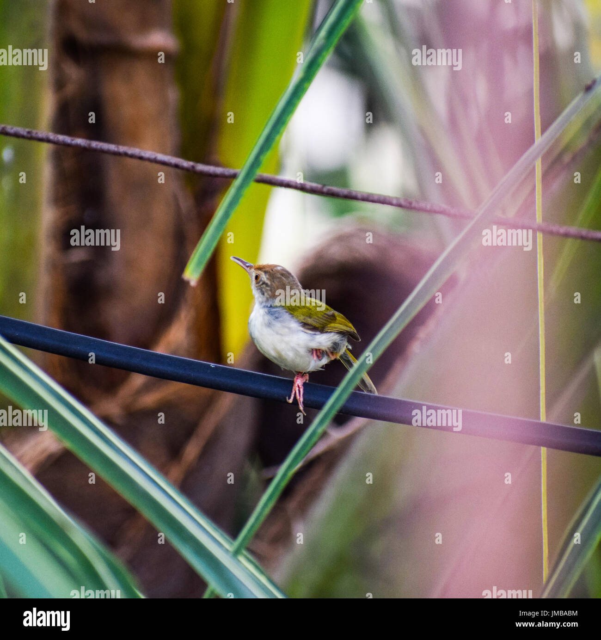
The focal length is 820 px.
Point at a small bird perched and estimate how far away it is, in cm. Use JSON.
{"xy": [297, 327], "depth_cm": 43.7}
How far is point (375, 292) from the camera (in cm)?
58.2
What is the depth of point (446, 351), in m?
0.474
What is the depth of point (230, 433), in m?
0.531
